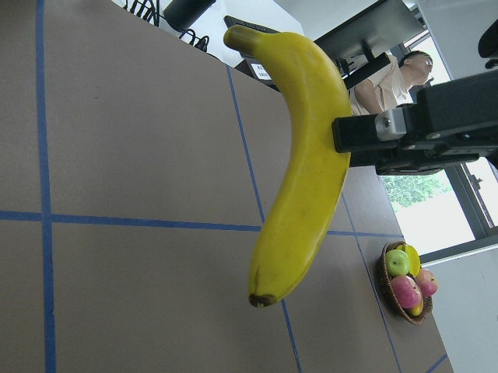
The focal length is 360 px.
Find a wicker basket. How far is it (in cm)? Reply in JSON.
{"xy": [384, 279], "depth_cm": 95.7}
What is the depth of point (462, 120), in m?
0.183
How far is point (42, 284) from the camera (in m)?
0.371
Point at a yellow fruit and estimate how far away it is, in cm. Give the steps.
Pixel: (308, 81)
Edges: (283, 33), (306, 272)
Size in the image = √((306 - 283)² + (272 - 33)²) = 240 px
Real size ≈ 16.1 cm
Distance from the camera = focal length × real size / size in the image = 360 × 16.1 / 240 = 24.2 cm
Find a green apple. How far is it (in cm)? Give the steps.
Pixel: (397, 258)
Edges: (397, 249), (397, 275)
Size in the image = 275 - 249 = 26 px
Real size ≈ 7.1 cm
Distance from the camera = focal length × real size / size in the image = 360 × 7.1 / 26 = 98.3 cm
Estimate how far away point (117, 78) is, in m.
0.559
